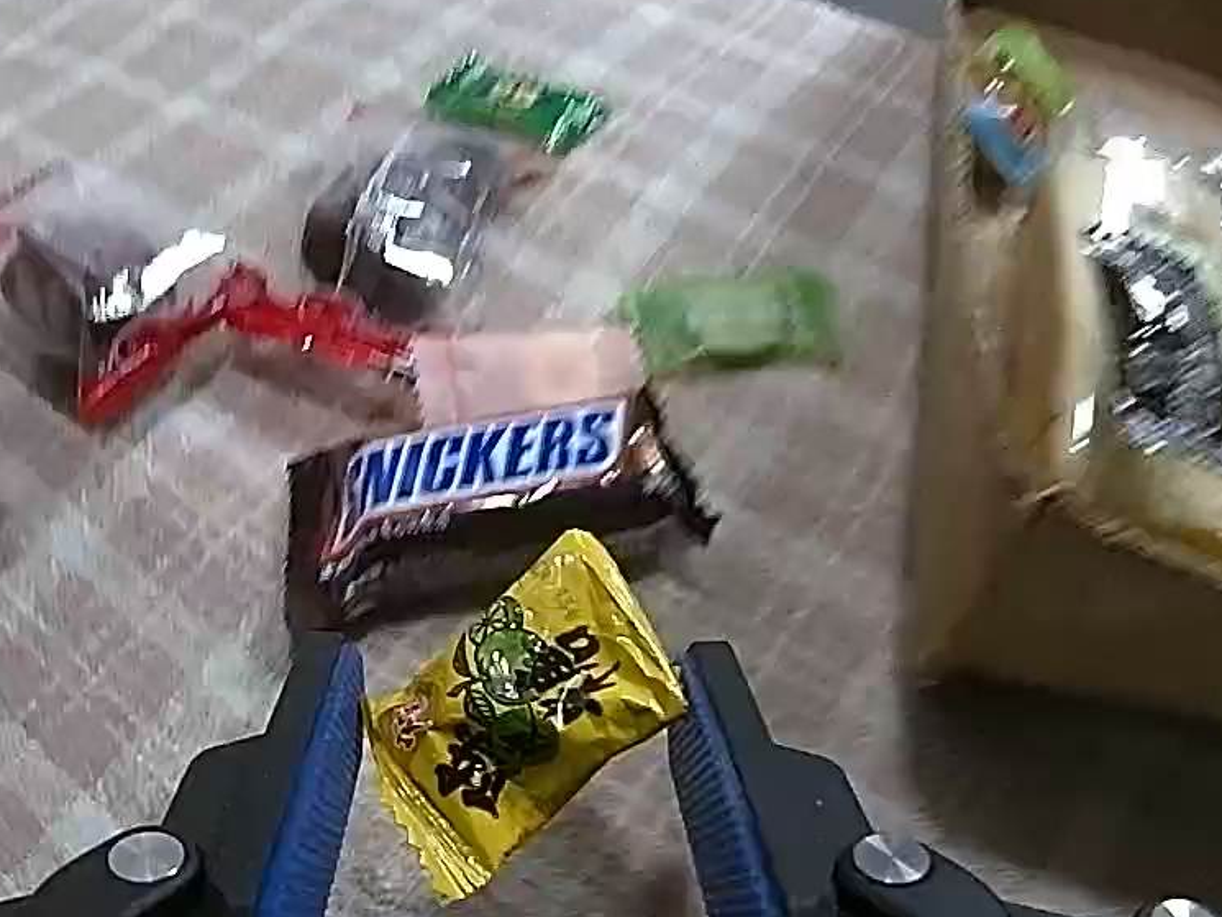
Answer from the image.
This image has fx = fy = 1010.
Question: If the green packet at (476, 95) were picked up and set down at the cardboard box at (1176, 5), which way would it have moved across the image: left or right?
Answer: right

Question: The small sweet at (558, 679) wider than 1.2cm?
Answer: yes

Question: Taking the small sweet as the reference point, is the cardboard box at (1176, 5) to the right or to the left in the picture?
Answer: right

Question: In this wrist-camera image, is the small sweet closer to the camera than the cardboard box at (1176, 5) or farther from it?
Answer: closer

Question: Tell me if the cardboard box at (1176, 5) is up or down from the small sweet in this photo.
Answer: up

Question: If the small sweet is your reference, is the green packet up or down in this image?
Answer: up

